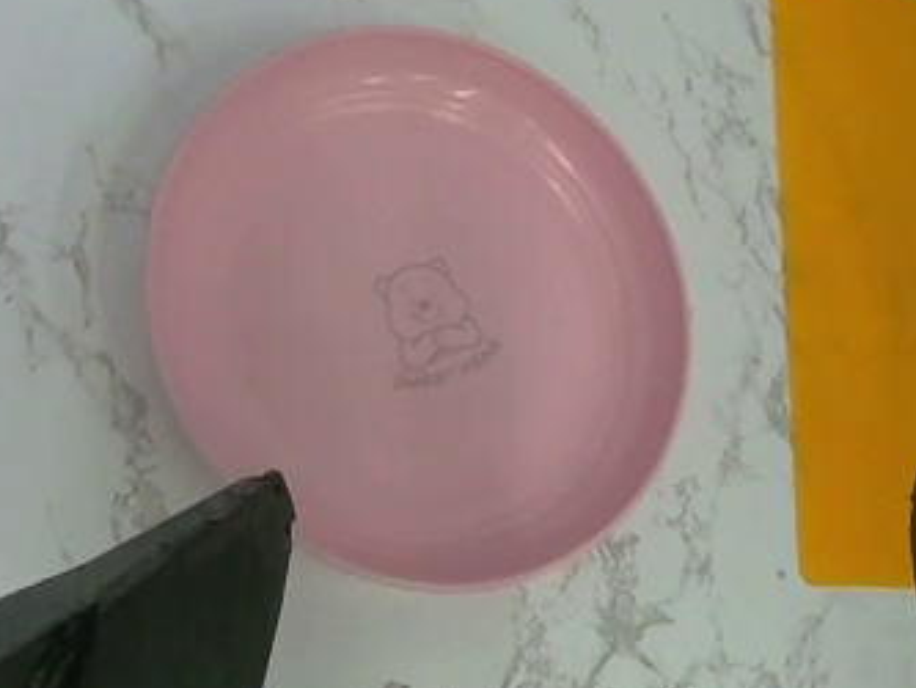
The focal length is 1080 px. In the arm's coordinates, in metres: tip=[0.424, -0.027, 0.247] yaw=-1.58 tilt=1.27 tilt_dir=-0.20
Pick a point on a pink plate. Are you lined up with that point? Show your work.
Pink plate: pixel (416, 279)
Where the gripper would land if it went straight down: (237, 629)
Gap right in the picture ≈ 0.049 m
Gap up in the picture ≈ 0.125 m
Picture right, in the arm's axes = (cos(yaw), sin(yaw)) = (cos(-1.58), sin(-1.58)) = (-0.009, -1.000)
Picture up, in the arm's axes = (-sin(yaw), cos(yaw)) = (1.000, -0.009)
Move = gap right × picture right + gap up × picture up = 0.049 × (-0.009, -1.000) + 0.125 × (1.000, -0.009) = (0.125, -0.050) m
Target = tip + move = (0.424, -0.027) + (0.125, -0.050) = (0.549, -0.077) m
Distance to move = √(0.125² + (-0.050)²) = 0.135 m
Lined up (within 0.02 m)? 0.135 ≥ 0.02, so no
